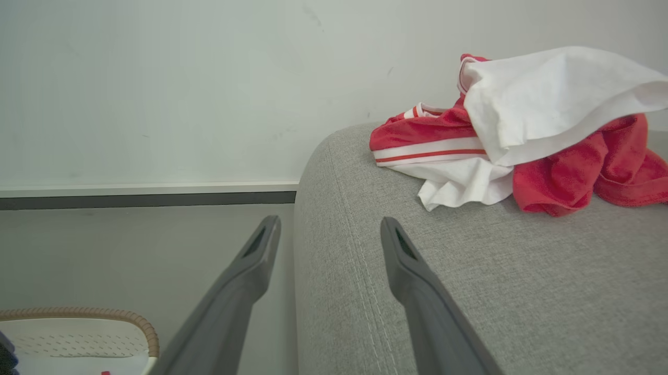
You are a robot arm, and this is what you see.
Operator: Depth reading at the pale wall near (x=157, y=78) (cm)? Leave out the unit.
Robot: 47.0
Operator: Tell me the distance from the viewpoint to the surface at (x=90, y=42). Answer in cm. Leave out the unit.
Robot: 41.6
Operator: Estimate the real-world distance between the surface at (x=90, y=42) and the surface at (x=354, y=74). Answer in cm. Leave out the unit.
Robot: 47.9
Operator: Tell me if the surface at (x=158, y=175) is nearer to the camera than 100 centimetres.
Robot: Yes
Operator: Give me the depth of the surface at (x=457, y=137). Answer in cm. Leave out the unit.
Robot: 20.3
